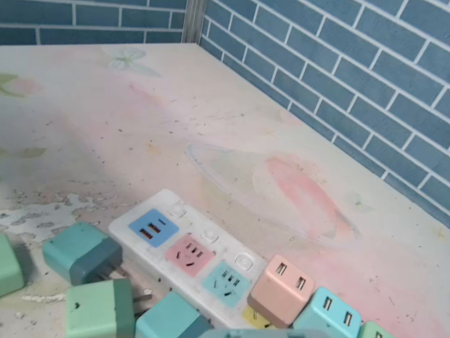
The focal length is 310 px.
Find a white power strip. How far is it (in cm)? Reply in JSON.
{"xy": [204, 265], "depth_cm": 28.4}
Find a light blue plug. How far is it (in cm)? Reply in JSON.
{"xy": [327, 315], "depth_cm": 23.3}
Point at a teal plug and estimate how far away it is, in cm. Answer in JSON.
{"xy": [82, 253], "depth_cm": 25.4}
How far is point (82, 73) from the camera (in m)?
0.498
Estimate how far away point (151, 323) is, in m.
0.235
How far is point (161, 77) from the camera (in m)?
0.579
